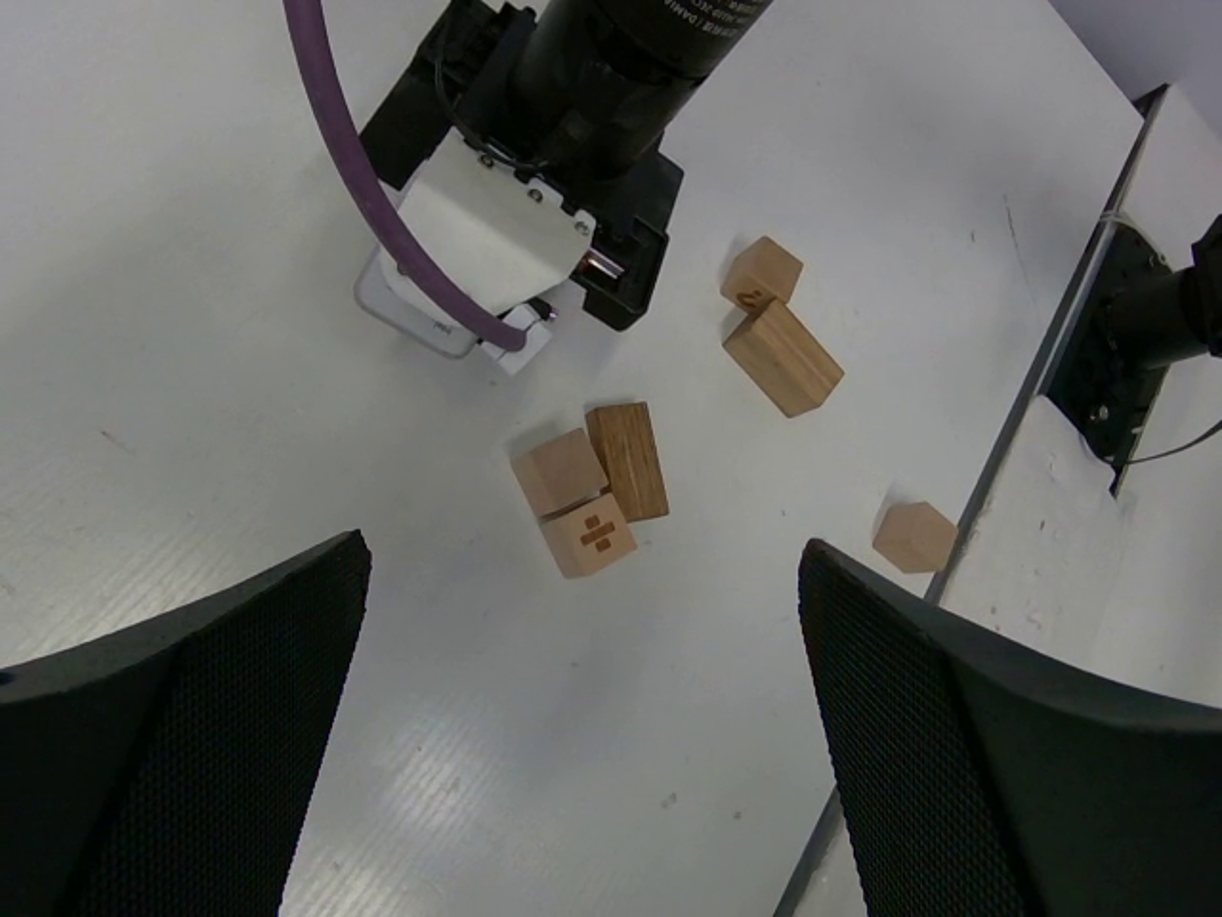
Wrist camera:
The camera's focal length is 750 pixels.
- If you stretched a string from the plain cube at pixel <562, 472> straight to the small cube at pixel <913, 539>, how long would it be? Spell it out.
- Two hundred twenty millimetres.
- From the camera's point of view, is the plain cube at pixel <562, 472> or the longer tan rectangular block at pixel <774, 348> farther away?
- The longer tan rectangular block.
- The longer tan rectangular block at pixel <774, 348>: how long? Spell it out.
- Sixty-four millimetres.
